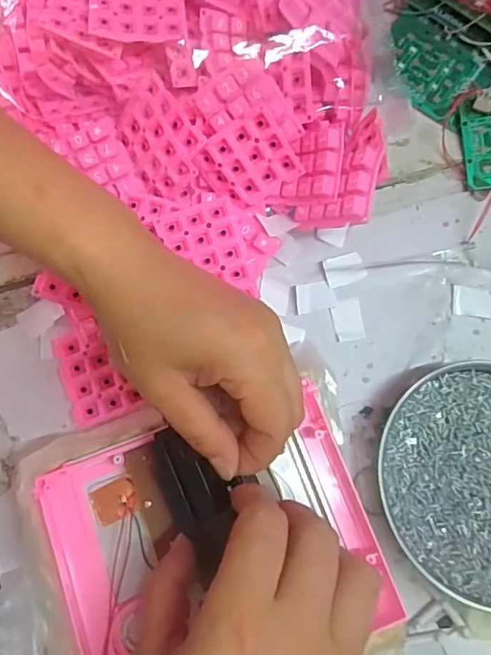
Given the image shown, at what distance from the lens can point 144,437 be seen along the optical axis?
288 millimetres

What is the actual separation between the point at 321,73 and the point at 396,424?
22.7 centimetres

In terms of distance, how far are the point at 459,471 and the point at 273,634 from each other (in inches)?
7.58

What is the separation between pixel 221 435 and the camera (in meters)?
0.25

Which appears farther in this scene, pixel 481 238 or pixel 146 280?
pixel 481 238

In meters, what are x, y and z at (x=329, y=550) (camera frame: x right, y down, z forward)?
(0.033, 0.089, 0.224)

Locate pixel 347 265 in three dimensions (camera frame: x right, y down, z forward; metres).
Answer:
(0.069, -0.045, 0.369)

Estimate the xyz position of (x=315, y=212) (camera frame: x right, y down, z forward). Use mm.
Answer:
(44, -75, 336)

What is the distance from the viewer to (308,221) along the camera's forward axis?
344 millimetres

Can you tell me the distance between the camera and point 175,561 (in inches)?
9.66

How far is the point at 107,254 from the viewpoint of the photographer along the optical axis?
9.01 inches

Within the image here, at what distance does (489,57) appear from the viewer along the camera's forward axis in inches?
15.33

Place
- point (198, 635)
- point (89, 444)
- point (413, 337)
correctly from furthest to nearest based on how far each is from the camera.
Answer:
point (413, 337), point (89, 444), point (198, 635)

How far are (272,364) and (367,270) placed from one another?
16.7 cm

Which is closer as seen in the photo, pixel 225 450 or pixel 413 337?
pixel 225 450

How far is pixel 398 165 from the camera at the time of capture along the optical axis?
382mm

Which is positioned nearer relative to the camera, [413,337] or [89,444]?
[89,444]

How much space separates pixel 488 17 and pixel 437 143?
0.10m

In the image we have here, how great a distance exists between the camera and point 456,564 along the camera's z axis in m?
0.32

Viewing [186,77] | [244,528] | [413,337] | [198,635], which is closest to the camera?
[198,635]

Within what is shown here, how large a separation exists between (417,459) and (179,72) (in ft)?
0.94

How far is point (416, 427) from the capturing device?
345 millimetres

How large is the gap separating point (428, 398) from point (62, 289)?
24.1 centimetres
